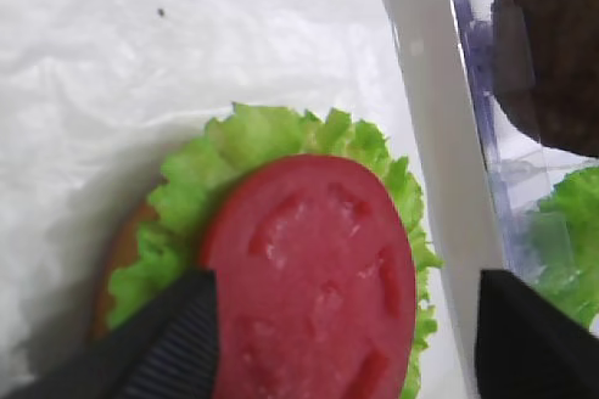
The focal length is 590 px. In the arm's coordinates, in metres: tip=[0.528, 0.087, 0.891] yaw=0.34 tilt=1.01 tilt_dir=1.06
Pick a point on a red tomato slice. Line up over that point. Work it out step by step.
Red tomato slice: pixel (315, 312)
Where the gripper would land: (242, 311)
Error right in the image ≈ 0.024 m
Error up in the image ≈ 0.000 m
Image right, in the arm's axes = (cos(yaw), sin(yaw)) = (cos(0.34), sin(0.34)) = (0.943, 0.333)
Image up, in the arm's axes = (-sin(yaw), cos(yaw)) = (-0.333, 0.943)
Move = error right · image right + error up · image up = 0.024 · (0.943, 0.333) + 0.000 · (-0.333, 0.943) = (0.023, 0.008) m
Target = tip + move = (0.528, 0.087) + (0.023, 0.008) = (0.551, 0.095) m
Distance to move = √(0.023² + 0.008²) = 0.024 m
Lined up already (within 0.02 m)? 0.024 ≥ 0.02, so no
